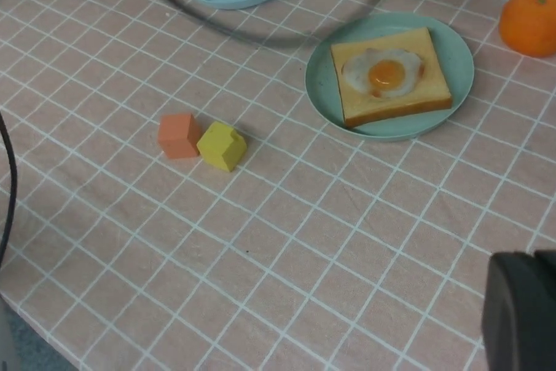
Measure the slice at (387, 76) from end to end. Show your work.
Real span ≈ 11.1 cm
Edges: (339, 86), (440, 67)
Span in the image = √((440 − 339)² + (86 − 67)²) = 103 px
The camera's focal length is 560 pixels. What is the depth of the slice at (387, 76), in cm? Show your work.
Depth = focal length × real span / span in the image = 560 × 11.1 / 103 = 60.3 cm
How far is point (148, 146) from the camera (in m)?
0.641
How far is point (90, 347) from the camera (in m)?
0.519
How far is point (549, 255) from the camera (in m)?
0.104
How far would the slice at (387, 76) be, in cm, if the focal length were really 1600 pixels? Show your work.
Depth = focal length × real span / span in the image = 1600 × 11.1 / 103 = 172.4 cm
